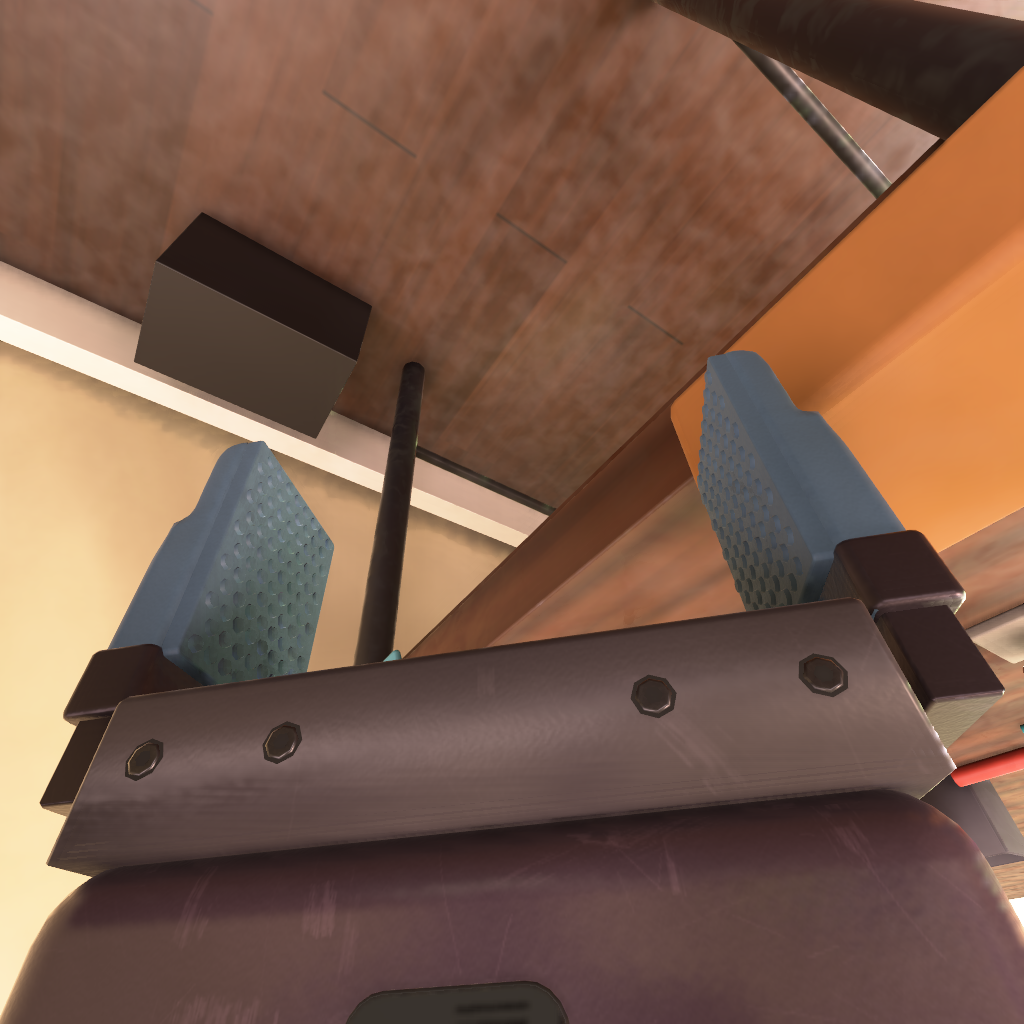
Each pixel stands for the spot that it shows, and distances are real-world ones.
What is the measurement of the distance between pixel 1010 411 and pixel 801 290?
6.5 centimetres

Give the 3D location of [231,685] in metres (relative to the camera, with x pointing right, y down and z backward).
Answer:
(-0.036, 0.023, -0.072)

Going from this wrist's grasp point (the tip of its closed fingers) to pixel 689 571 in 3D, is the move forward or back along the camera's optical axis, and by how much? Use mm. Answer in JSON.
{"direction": "forward", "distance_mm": 155}

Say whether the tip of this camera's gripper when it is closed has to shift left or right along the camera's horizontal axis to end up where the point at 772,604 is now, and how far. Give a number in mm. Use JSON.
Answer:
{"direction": "right", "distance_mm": 49}

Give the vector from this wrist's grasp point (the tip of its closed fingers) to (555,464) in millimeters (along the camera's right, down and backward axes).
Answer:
(103, -96, -1133)

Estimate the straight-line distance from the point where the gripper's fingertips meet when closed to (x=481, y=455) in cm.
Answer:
111.2

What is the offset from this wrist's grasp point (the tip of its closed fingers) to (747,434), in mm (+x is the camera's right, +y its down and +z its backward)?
(44, -2, 35)

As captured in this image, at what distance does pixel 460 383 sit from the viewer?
1098 millimetres

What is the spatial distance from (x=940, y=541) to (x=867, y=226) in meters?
0.110

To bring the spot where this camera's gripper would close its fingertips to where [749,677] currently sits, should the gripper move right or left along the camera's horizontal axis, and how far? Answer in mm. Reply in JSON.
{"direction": "right", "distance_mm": 30}

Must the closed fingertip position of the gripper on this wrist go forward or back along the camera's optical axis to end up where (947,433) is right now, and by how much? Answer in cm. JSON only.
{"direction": "forward", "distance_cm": 2.7}

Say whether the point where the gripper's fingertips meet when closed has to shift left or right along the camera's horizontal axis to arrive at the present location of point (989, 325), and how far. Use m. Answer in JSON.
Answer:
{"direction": "right", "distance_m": 0.119}

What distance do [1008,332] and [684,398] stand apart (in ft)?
0.283

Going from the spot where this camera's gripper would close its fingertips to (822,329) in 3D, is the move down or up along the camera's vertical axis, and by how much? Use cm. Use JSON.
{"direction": "up", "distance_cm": 4.0}

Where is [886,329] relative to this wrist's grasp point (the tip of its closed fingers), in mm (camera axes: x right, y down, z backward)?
(98, -34, -9)

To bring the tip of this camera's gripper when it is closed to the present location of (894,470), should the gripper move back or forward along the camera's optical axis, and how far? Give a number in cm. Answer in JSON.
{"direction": "forward", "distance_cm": 3.7}

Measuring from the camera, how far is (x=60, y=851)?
0.203ft

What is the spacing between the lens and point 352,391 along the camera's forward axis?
1.101m

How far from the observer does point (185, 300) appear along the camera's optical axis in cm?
77.1

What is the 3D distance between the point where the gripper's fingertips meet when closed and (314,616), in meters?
0.056
